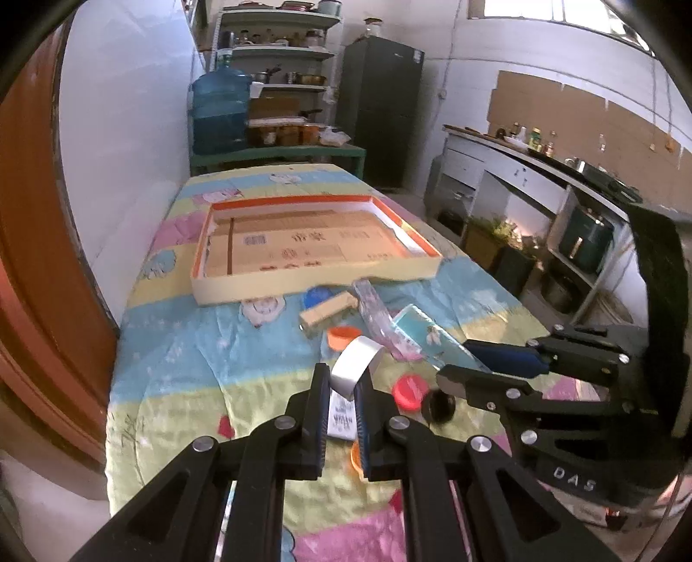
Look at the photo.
### What is the Euclidean distance between the point at <226, 193> and the point at <292, 426> in mm? Answer in a sentence.
The distance from the point at <226, 193> to the point at <292, 426> is 591 mm.

### Depth reading at the point at <247, 245> in mm? Answer in a sentence.
In camera coordinates, the point at <247, 245> has a depth of 339 mm.

### Please give distance of the point at <247, 245> from the point at <159, 469>. Use mm. Answer in a sentence.
The real-world distance between the point at <247, 245> and the point at <159, 469> is approximately 288 mm.

### Tell me the distance from the viewpoint to the point at <354, 257>. Use mm. Answer in a sentence.
The distance between the lens and the point at <354, 257> is 355 mm.

### Estimate how far from the lens the point at <386, 129> is. Use mm. Answer in a sentence.
From the lens, the point at <386, 129> is about 1929 mm away.

### The point at <159, 469>: how much farther than the point at <292, 426> in mm? Answer in a sentence.
The depth offset of the point at <159, 469> relative to the point at <292, 426> is 48 mm.

